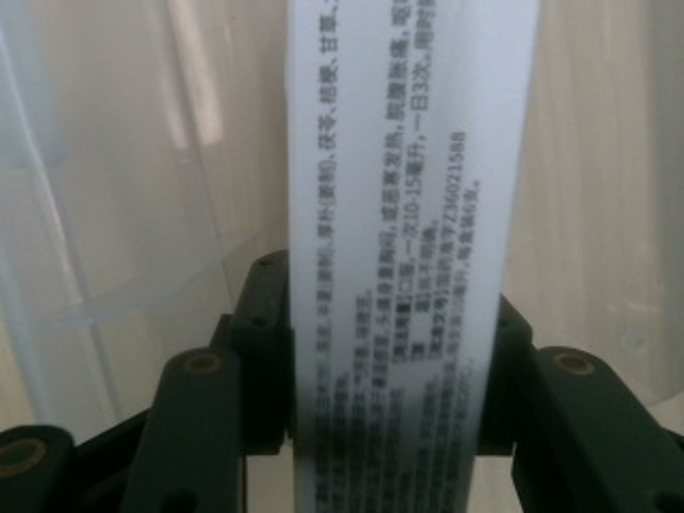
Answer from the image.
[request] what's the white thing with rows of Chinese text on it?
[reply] a medicine box
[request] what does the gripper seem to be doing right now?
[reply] holding a box
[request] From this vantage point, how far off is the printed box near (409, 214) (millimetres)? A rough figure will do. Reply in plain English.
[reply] Roughly 62 mm from the viewpoint.
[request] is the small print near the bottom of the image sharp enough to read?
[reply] no, it's too blurry
